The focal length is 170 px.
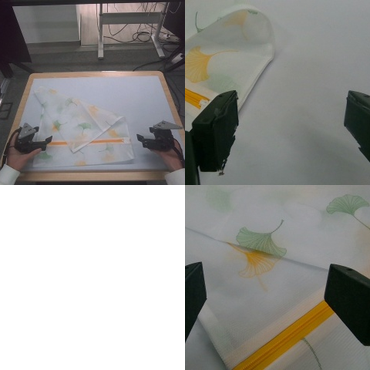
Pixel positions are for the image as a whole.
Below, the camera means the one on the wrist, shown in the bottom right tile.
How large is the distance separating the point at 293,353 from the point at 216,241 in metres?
0.13

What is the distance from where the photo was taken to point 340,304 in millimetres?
99

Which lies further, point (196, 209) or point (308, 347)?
point (196, 209)

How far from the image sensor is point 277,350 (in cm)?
12.0

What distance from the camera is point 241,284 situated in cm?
14.6

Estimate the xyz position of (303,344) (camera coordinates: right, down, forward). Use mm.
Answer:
(18, 49, 126)

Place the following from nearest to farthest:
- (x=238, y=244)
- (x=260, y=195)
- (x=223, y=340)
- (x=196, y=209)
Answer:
(x=223, y=340) → (x=238, y=244) → (x=196, y=209) → (x=260, y=195)

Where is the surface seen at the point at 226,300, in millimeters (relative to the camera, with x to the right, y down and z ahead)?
(-43, 20, 136)

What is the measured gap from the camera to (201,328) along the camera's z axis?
0.12 metres

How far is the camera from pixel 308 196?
23.1 cm

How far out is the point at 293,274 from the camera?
15.9cm

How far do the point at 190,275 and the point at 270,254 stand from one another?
100mm

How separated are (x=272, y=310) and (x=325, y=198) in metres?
0.18

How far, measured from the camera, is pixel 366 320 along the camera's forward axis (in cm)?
8.3

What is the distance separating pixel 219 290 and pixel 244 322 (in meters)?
0.04

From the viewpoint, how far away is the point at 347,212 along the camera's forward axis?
0.22m

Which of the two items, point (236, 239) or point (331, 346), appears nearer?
point (331, 346)
